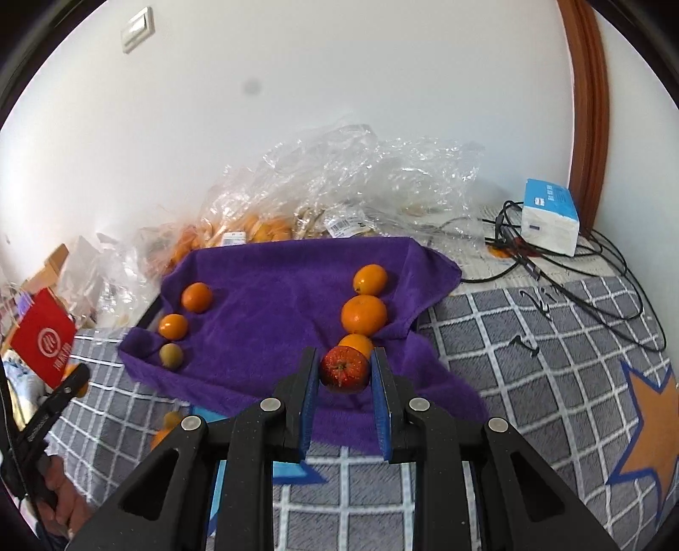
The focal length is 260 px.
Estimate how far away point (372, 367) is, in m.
0.107
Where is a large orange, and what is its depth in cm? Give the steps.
Location: (364, 313)
Endpoints: (341, 310), (386, 319)
Apparent size = √((386 − 341)² + (319 − 310)²) = 46 px
Real size ≈ 4.0 cm
Depth = focal length × real size / apparent size = 260 × 4.0 / 46 = 22.6 cm
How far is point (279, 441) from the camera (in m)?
0.066
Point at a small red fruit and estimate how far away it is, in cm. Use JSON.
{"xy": [345, 370], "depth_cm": 10.5}
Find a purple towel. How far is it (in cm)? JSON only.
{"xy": [279, 295], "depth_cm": 29.3}
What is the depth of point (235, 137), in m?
0.364
